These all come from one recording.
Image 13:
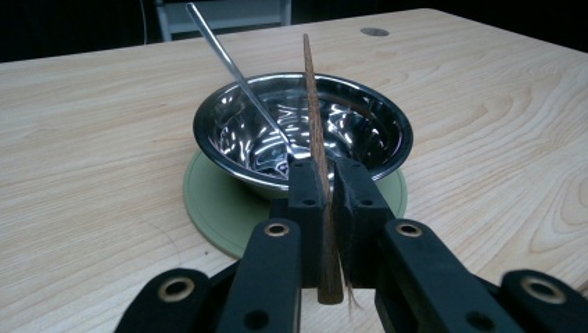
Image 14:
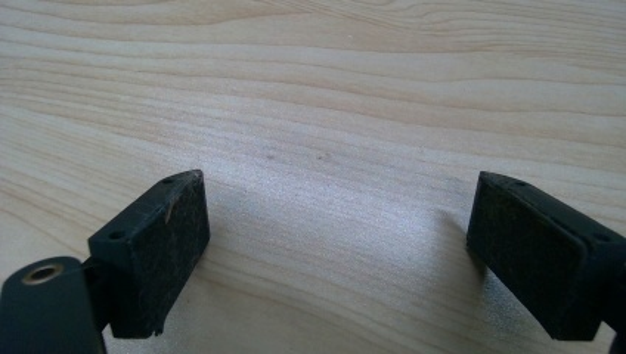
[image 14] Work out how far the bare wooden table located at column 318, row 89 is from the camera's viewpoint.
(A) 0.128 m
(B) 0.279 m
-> A
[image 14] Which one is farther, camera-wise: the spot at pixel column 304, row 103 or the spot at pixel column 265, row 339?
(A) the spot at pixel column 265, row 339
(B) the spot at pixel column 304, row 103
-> B
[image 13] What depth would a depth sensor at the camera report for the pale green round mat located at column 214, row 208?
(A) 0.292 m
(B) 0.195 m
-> B
